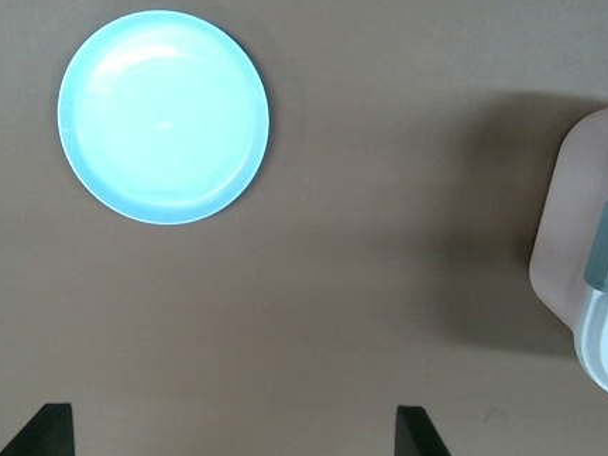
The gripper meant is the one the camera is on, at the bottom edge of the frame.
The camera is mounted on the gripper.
> What's the remaining forward stroke to the blue plate at pixel (x=161, y=106)? (in mm)
338
> State the up/down offset of the blue plate at pixel (x=161, y=106) from the gripper's pointing line in the gripper frame. (in mm) Count up as positive.
+143
> Relative to the hand, does the blue plate at pixel (x=161, y=106) fall on the left or right?
left
